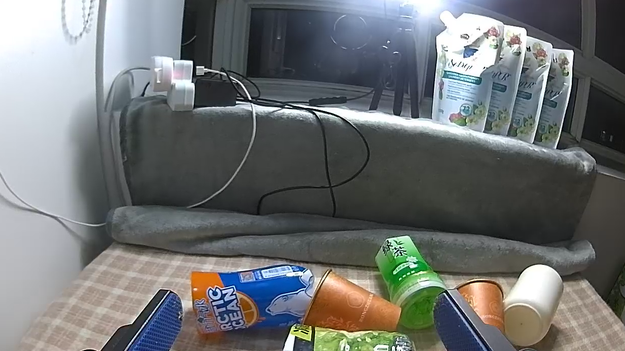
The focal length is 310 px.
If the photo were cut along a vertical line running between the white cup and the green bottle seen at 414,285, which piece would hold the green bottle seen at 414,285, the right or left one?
left

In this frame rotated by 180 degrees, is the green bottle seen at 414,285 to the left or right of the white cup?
right

